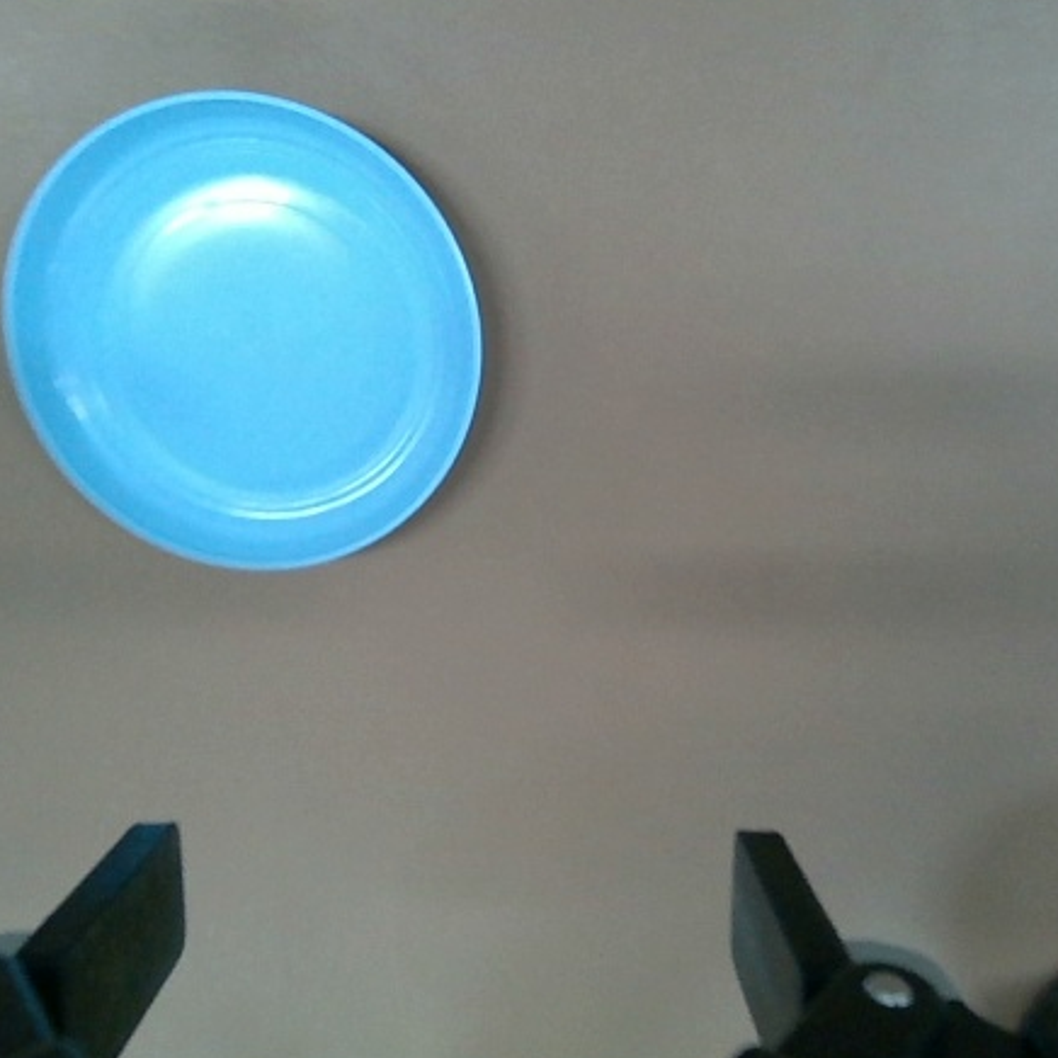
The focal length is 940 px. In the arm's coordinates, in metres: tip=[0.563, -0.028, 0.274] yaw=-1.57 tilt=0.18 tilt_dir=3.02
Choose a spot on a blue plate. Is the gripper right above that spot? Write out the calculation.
Blue plate: pixel (243, 348)
Going straight down, the gripper lands at: (511, 462)
Gap right in the picture ≈ -0.117 m
Gap up in the picture ≈ 0.054 m
Picture right, in the arm's axes = (cos(yaw), sin(yaw)) = (cos(-1.57), sin(-1.57)) = (0.001, -1.000)
Picture up, in the arm's axes = (-sin(yaw), cos(yaw)) = (1.000, 0.001)
Move = gap right · picture right + gap up · picture up = -0.117 · (0.001, -1.000) + 0.054 · (1.000, 0.001) = (0.054, 0.117) m
Goal = tip + move = (0.563, -0.028) + (0.054, 0.117) = (0.617, 0.089) m
Length of the move = √(0.054² + 0.117²) = 0.129 m
Lined up (within 0.02 m)? 0.129 ≥ 0.02, so no
